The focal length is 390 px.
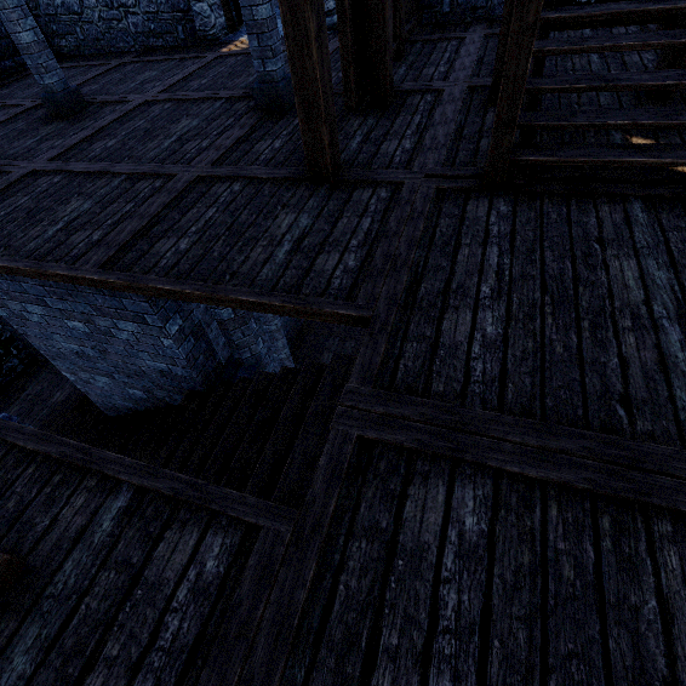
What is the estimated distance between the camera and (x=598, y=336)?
2.66m

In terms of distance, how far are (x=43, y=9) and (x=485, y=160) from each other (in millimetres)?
14513

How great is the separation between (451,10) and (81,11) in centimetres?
1024

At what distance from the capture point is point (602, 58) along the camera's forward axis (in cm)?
624

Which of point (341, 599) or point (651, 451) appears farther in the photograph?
point (651, 451)

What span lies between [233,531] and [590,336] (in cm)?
257

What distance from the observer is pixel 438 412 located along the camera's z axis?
92.8 inches

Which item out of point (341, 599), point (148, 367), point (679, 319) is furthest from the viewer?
point (148, 367)

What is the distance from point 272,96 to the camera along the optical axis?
6177 millimetres

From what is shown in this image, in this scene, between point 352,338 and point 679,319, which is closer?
point 679,319

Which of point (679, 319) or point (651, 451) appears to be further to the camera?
point (679, 319)

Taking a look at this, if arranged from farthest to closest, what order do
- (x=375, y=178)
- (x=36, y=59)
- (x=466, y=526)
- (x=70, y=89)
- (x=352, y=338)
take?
(x=352, y=338), (x=70, y=89), (x=36, y=59), (x=375, y=178), (x=466, y=526)

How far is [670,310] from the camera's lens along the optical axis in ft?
9.01

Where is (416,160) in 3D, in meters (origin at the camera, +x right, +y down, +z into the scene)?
(0.85, -2.12, 4.60)

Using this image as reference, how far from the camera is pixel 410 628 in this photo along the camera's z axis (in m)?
1.69

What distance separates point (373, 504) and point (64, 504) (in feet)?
6.01

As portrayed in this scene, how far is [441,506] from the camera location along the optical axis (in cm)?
203

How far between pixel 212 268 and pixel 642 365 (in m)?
3.43

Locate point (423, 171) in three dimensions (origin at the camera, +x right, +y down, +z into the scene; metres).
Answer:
(0.89, -1.91, 4.40)

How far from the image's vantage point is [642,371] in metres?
2.45

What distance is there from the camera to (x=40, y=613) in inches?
73.1

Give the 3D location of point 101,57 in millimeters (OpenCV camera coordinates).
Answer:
(-7022, -8258, 11200)

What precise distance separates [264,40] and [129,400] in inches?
232
